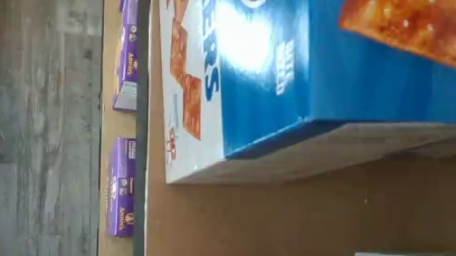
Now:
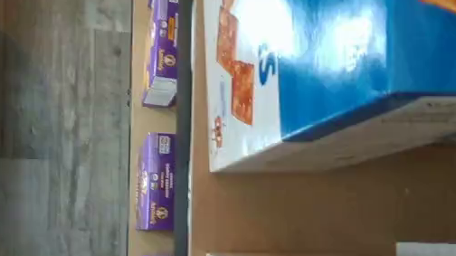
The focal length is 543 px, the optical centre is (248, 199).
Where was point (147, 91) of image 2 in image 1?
[117, 95]
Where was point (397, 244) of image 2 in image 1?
[356, 254]
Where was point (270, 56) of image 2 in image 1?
[214, 72]
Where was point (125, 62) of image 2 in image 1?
[96, 66]
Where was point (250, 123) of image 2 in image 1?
[198, 137]
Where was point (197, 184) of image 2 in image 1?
[153, 195]
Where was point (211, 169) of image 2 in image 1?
[167, 181]
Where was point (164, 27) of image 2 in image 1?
[133, 32]
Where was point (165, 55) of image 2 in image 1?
[134, 60]
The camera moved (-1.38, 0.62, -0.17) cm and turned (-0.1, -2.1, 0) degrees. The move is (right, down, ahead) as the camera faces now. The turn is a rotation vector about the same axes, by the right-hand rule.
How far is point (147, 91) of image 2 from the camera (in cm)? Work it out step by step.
Same point in image 1: (117, 95)
Lens distortion: small
Without the rotation = (117, 95) rotated by (0.1, 2.1, 0) degrees = (138, 95)
Parallax in x = 138 - 147 = -9 px, too small to triangulate
Estimated depth ≈ 88.4 cm
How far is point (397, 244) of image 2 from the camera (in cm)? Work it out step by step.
Same point in image 1: (356, 254)
Lens distortion: small
Without the rotation = (356, 254) rotated by (0.1, 2.1, 0) degrees = (377, 253)
Parallax in x = 377 - 397 = -20 px
Pixels from centre = 377 - 248 = 129 px
Depth = (focal length · move right - pixels from centre · move ahead) / parallax = (543 · (-1.38) - 129 · (-0.17)) / (-20) = (-749.34 - (-21.93)) / (-20) = -727.41 / (-20) = 36.4 cm
